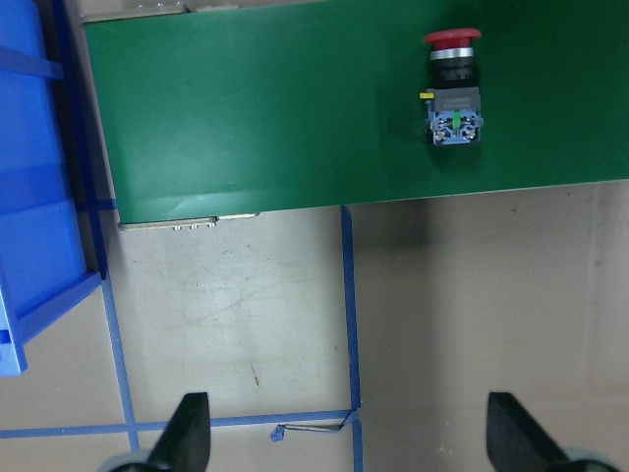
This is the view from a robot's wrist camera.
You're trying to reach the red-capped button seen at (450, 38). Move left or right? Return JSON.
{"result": "right"}
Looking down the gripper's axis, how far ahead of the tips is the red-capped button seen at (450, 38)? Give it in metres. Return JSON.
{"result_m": 0.188}
